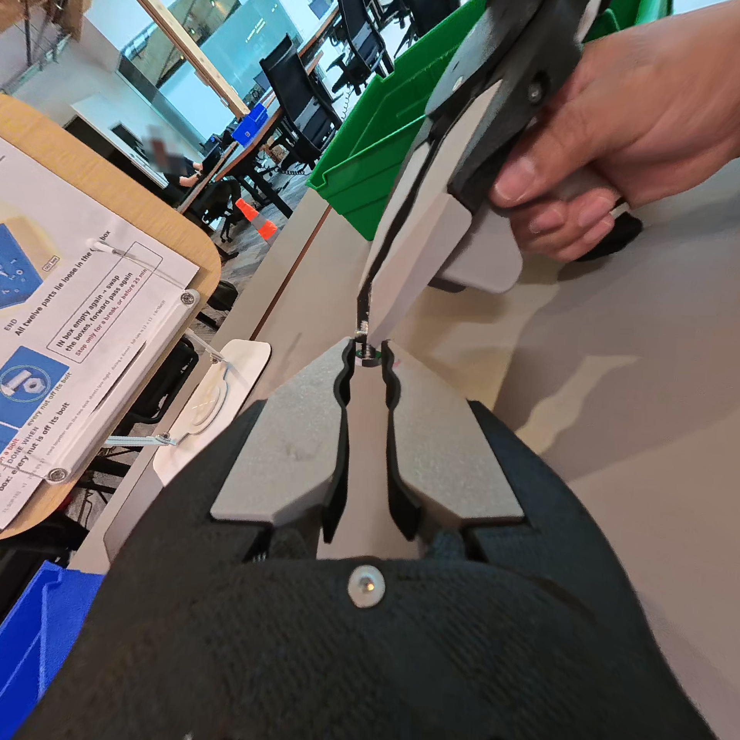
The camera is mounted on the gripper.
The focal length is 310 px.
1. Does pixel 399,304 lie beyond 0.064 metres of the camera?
yes
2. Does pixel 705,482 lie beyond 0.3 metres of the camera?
no
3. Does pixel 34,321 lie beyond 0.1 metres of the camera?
yes
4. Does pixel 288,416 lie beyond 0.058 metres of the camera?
yes
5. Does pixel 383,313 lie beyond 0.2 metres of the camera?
no
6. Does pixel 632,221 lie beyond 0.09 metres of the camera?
yes
